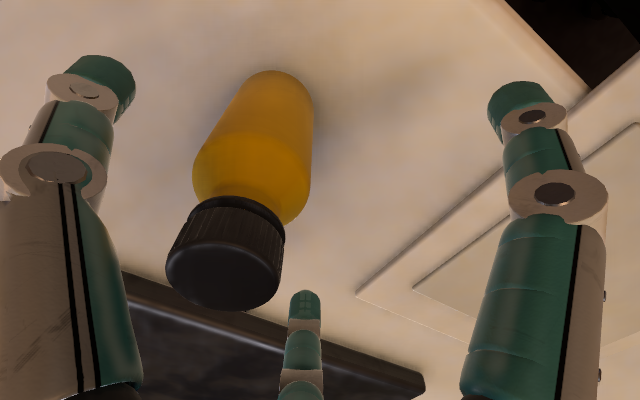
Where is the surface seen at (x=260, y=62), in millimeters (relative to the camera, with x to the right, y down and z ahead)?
(-31, -72, 162)

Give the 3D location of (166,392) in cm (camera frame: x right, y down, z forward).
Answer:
(-17.8, 22.4, 35.9)

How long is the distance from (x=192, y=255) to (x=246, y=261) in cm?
1.3

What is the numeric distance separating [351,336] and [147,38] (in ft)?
1.02

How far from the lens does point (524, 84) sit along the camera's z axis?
0.339 ft

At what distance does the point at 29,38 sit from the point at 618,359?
1.963 ft

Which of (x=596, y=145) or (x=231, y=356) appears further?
(x=231, y=356)

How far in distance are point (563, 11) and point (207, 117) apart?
995 millimetres

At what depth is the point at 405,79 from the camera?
168 mm

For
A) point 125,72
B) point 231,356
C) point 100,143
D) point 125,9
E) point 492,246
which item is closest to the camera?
point 100,143

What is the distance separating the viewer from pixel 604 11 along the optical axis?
2.381 feet

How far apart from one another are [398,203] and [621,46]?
41.13 inches

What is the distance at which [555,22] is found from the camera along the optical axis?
31.05 inches

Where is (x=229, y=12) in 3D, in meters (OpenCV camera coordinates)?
(-0.044, -0.090, 0.149)

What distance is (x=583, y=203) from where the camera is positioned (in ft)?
0.21

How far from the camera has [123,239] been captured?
0.794 ft

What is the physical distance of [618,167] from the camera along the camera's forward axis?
18.6 cm

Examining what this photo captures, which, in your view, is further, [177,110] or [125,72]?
[177,110]

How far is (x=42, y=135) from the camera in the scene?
0.07 meters

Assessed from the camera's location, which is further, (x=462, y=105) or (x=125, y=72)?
(x=462, y=105)

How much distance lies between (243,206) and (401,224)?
168 millimetres

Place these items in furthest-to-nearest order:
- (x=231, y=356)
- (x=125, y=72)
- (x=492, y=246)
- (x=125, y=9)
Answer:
(x=231, y=356)
(x=492, y=246)
(x=125, y=9)
(x=125, y=72)

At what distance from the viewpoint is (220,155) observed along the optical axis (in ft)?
0.33
